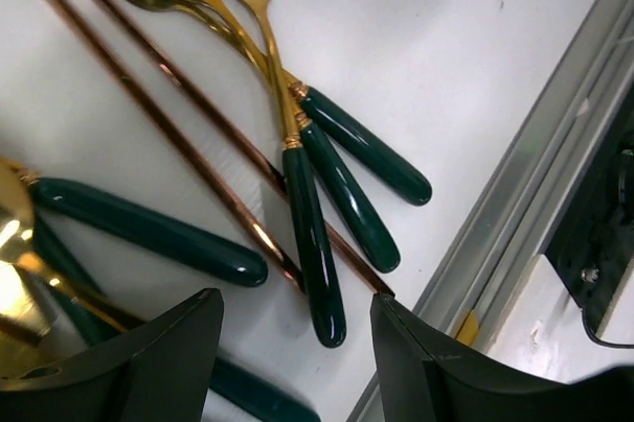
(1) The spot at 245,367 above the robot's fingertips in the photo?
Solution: nope
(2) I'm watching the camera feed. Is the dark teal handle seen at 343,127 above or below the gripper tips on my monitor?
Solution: above
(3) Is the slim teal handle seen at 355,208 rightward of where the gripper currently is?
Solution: yep
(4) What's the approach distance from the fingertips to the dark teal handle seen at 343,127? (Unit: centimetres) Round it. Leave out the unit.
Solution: 7
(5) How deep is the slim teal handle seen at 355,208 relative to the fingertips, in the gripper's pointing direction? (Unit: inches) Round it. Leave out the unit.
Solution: 2
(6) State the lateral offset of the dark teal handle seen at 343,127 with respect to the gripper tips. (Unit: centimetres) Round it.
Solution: right 2
